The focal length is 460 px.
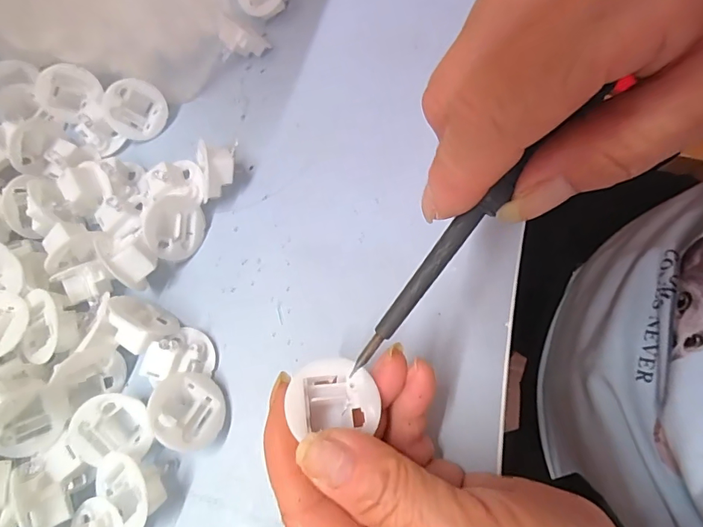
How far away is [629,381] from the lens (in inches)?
9.97

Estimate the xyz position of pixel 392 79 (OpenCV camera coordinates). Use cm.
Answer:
(2.5, -10.9, 27.1)

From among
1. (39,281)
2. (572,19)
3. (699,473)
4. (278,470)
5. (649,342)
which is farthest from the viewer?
(649,342)

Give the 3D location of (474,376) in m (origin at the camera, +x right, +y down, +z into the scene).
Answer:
(0.056, 0.051, 0.207)

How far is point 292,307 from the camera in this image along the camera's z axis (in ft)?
0.737

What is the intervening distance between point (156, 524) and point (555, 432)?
0.794ft

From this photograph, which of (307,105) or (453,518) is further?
(307,105)

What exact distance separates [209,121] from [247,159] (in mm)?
37

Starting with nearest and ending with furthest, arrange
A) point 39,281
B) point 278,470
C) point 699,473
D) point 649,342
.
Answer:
point 278,470 → point 699,473 → point 39,281 → point 649,342

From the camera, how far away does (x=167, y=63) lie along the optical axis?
0.273 m

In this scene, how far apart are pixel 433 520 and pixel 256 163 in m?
0.197

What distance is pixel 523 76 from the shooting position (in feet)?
0.332

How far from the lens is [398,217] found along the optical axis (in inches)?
9.21

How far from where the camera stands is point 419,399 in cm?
16.6

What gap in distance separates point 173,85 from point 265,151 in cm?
7.5

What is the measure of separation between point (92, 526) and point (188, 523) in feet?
0.120

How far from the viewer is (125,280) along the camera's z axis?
0.213m

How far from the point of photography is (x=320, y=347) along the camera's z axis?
21.6 cm

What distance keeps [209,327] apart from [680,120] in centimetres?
19.9

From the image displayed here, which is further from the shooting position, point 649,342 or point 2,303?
point 649,342

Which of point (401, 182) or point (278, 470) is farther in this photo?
point (401, 182)

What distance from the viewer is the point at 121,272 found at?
0.696 feet

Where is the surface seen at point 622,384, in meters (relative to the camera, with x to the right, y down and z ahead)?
(0.151, 0.067, 0.253)
